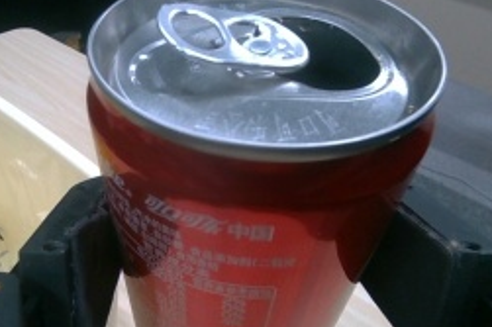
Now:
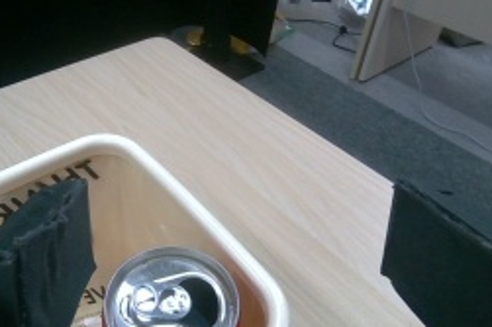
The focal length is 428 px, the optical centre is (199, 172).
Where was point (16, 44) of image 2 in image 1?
out of view
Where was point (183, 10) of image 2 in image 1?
[56, 13]
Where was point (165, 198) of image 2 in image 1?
[18, 133]
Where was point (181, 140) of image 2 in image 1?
[52, 117]
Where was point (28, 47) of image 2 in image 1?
out of view
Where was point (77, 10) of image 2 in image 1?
out of view
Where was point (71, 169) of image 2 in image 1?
out of view
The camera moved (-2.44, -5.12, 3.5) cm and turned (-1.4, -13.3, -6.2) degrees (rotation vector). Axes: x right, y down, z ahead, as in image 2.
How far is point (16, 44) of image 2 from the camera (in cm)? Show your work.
In image 1: out of view, so can't triangulate
Depth ≈ 105.7 cm
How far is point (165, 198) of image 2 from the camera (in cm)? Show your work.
In image 1: (18, 133)
Lens distortion: small
With the camera's turn undone = (18, 133) rotated by (1.4, 13.3, 6.2) degrees = (131, 112)
Disparity in y = 112 − 198 = -86 px
Pixels from centre = 112 − 172 = -60 px
Depth = (focal length × move down − pixels from centre × move ahead) ÷ disparity = (428 × (-5.12) − (-60) × 3.5) ÷ (-86) = (-2191.36 − (-210)) ÷ (-86) = -1981.36 ÷ (-86) = 23.0 cm
